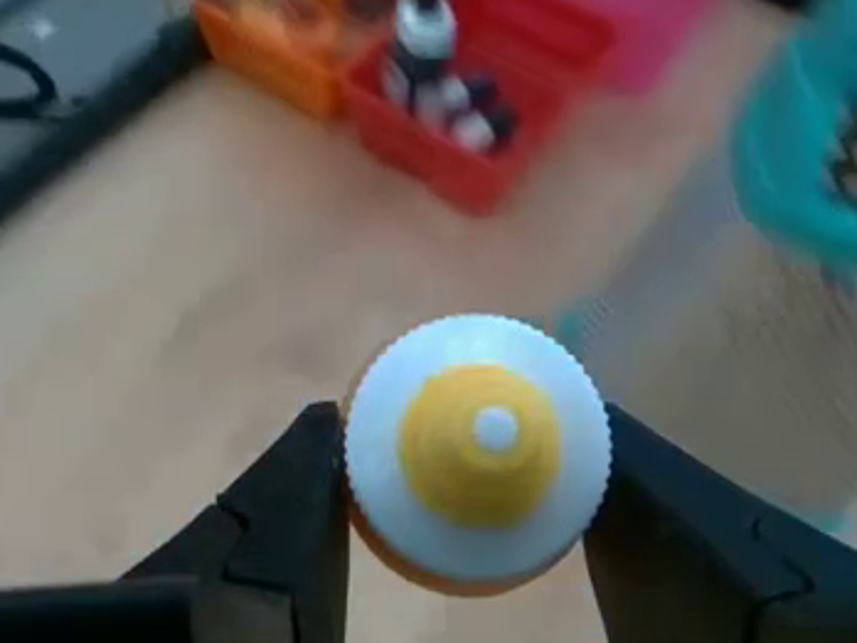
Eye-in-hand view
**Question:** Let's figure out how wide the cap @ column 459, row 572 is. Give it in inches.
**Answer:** About 1.1 in across.

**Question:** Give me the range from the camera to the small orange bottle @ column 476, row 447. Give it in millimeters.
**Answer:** Estimated at 75 mm.

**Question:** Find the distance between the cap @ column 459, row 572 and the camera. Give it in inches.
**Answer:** About 3.1 in from the camera.

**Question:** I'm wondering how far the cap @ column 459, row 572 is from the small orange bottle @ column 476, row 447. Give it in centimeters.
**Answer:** About 1.4 cm, straight-line.

